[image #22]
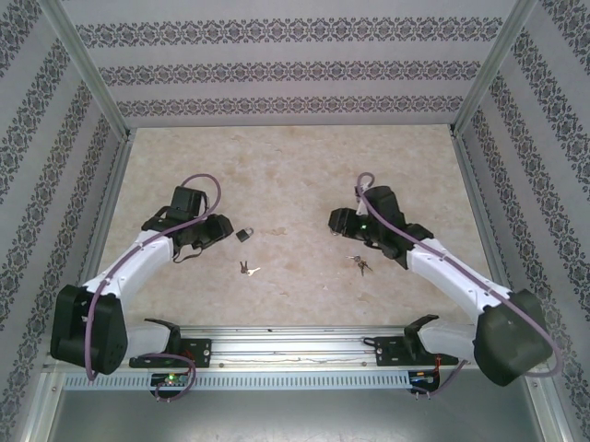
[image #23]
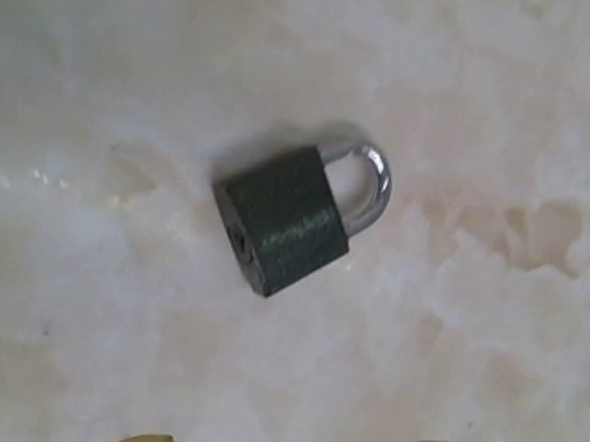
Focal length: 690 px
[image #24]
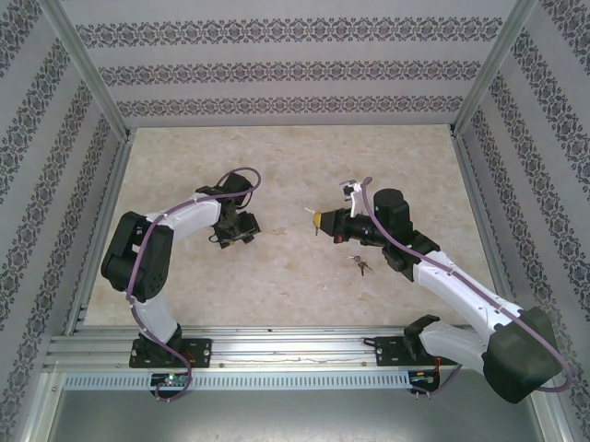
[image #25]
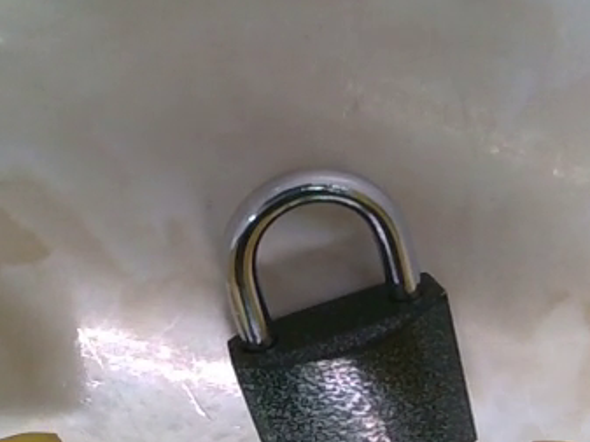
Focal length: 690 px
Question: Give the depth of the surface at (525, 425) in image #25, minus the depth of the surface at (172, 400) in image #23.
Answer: -59 mm

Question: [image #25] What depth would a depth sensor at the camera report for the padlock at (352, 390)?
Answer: 99 mm

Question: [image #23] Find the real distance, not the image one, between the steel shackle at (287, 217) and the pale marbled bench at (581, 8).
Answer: 140 mm

